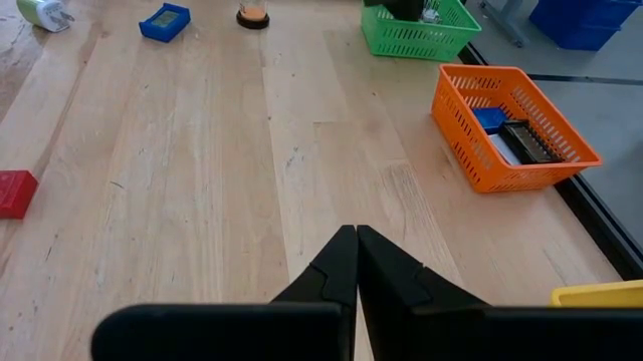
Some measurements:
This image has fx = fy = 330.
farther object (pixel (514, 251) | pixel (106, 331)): Pixel (514, 251).
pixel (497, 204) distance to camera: 32.5 cm.
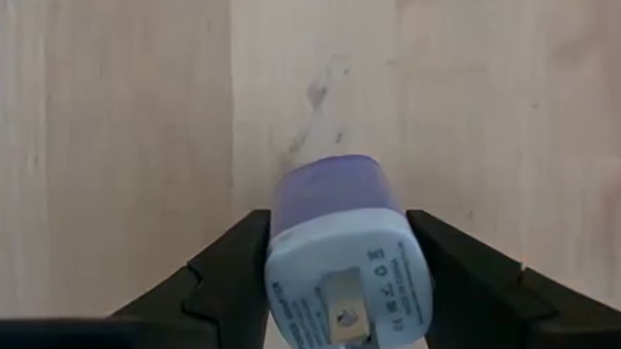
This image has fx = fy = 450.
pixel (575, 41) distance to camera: 13.2 cm.
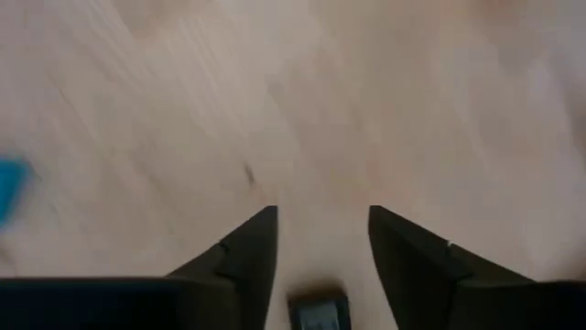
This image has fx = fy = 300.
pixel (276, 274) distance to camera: 17.5 cm.
